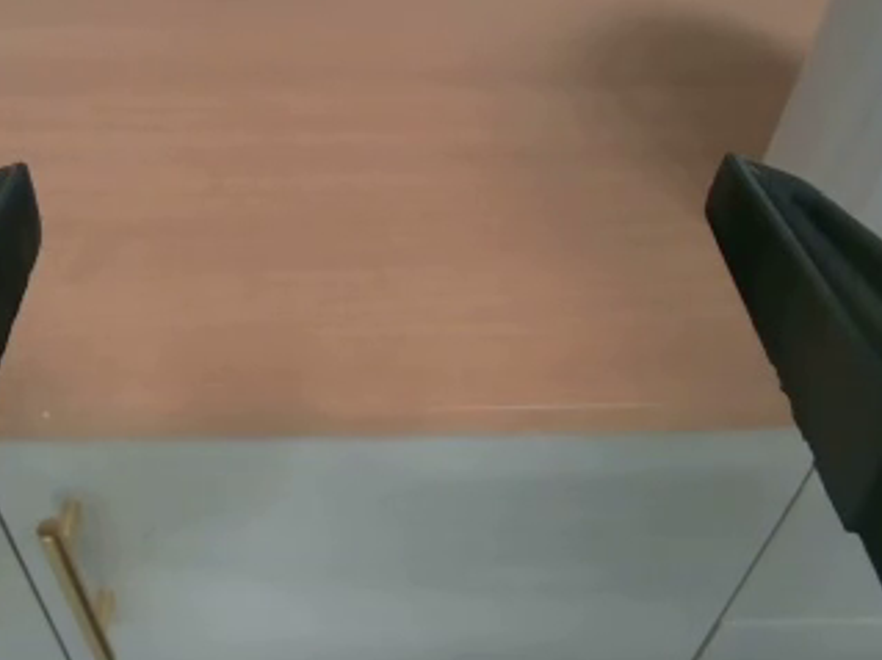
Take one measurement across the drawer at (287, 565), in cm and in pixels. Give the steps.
Real span ≈ 40.1 cm
Edge pixels: (27, 569), (749, 558)
Apparent span = sqrt((749 - 27)^2 + (569 - 558)^2) = 722 px
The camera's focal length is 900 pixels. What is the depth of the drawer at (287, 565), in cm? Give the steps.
Distance = focal length * real span / apparent span = 900 * 40.1 / 722 = 50.0 cm
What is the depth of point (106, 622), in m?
0.521
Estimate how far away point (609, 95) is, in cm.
54.4
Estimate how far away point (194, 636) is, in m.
0.550
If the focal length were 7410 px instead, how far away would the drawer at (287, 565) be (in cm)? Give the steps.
Distance = focal length * real span / apparent span = 7410 * 40.1 / 722 = 411.6 cm
